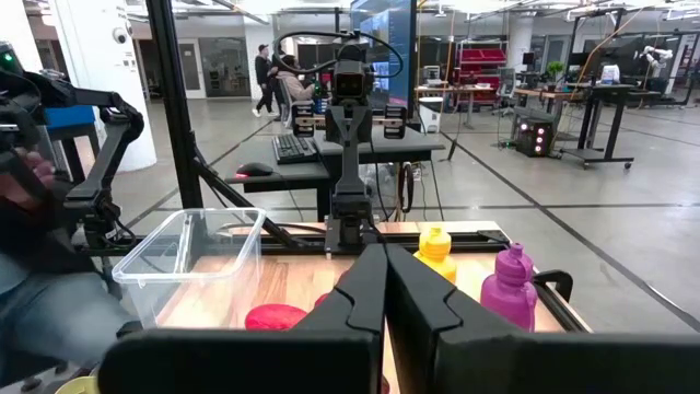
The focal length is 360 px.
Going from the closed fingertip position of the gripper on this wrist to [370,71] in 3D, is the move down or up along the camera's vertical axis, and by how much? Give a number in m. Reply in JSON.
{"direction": "up", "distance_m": 0.223}

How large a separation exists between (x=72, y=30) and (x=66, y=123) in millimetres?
1465

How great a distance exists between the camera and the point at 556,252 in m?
2.500

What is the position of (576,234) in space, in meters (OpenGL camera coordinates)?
(1.746, -0.278, -2.724)

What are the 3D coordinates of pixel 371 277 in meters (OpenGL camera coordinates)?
(0.005, -0.018, -0.081)

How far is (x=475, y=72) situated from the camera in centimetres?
534.8

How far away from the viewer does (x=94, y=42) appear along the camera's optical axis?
3.280 metres

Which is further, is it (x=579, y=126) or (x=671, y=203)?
(x=579, y=126)

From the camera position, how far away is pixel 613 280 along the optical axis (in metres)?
2.177

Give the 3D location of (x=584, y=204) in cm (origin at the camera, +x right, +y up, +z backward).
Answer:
(213.5, -5.0, -322.1)

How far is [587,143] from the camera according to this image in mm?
4461

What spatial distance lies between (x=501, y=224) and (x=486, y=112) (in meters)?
3.597

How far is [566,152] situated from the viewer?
4.477m

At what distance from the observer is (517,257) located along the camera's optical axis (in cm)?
47.4

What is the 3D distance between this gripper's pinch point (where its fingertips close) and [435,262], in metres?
0.457

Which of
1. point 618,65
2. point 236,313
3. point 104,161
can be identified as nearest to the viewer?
point 236,313

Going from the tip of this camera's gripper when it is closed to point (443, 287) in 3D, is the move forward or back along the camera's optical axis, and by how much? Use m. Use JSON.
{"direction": "back", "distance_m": 0.033}

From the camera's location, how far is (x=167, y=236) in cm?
70.3

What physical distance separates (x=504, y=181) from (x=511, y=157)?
1.002m

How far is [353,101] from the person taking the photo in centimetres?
56.4

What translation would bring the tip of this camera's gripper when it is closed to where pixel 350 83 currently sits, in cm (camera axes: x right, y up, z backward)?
(-1.0, 19.7, -44.4)

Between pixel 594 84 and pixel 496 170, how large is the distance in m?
1.363

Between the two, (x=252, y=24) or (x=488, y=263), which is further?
(x=252, y=24)

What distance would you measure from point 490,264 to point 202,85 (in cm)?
568.6

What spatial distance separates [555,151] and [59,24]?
5.600 m

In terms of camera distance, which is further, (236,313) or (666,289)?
(666,289)

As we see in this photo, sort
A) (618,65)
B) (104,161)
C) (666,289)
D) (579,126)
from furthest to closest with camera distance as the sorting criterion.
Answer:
(579,126) > (618,65) > (666,289) > (104,161)
